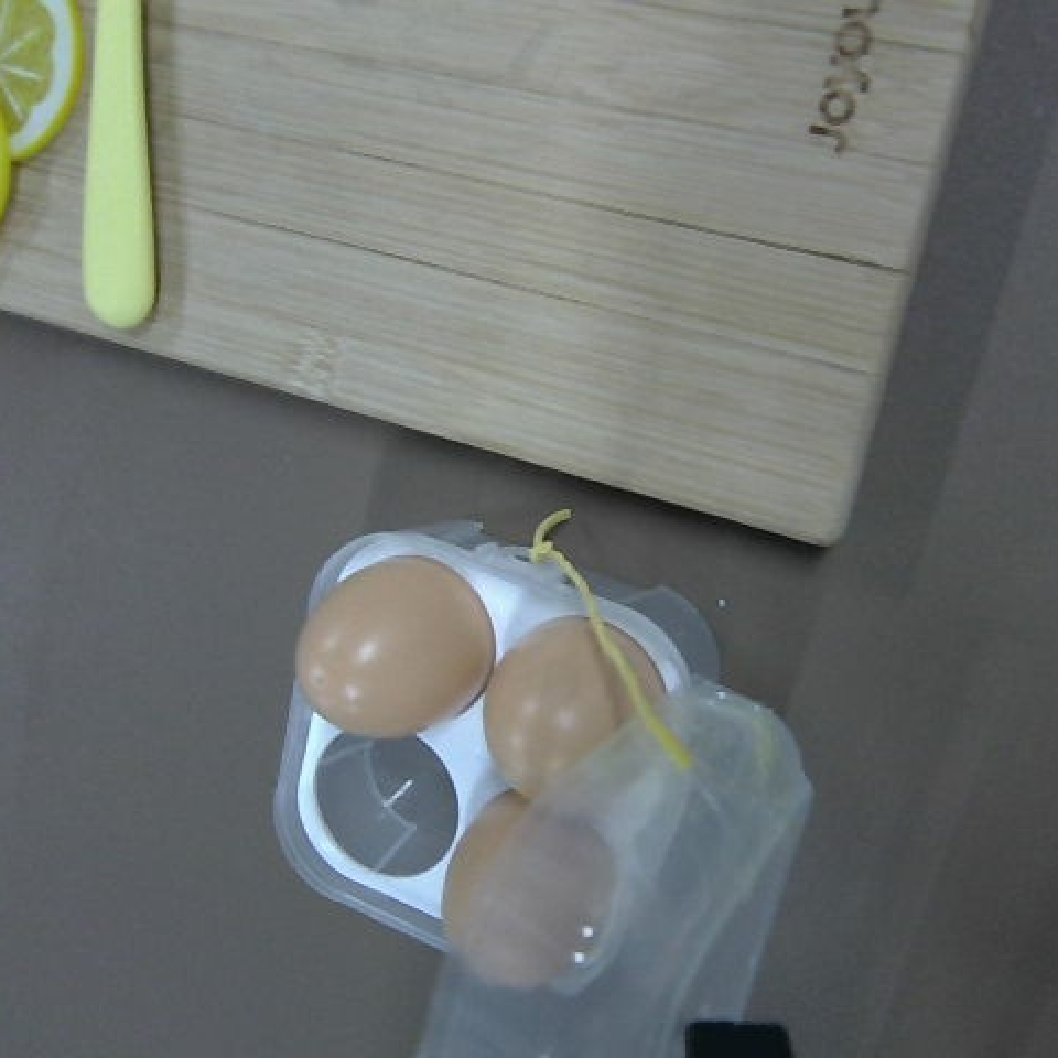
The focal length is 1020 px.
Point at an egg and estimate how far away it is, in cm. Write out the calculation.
Location: (393, 660)
Endpoints: (302, 691), (483, 607)
Size in the image = √((483 - 302)² + (691 - 607)²) = 200 px
Physical size ≈ 4.7 cm
Depth = focal length · physical size / size in the image = 1020 · 4.7 / 200 = 24.0 cm
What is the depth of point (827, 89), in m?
0.222
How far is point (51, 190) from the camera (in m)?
0.292
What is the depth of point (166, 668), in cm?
32.6
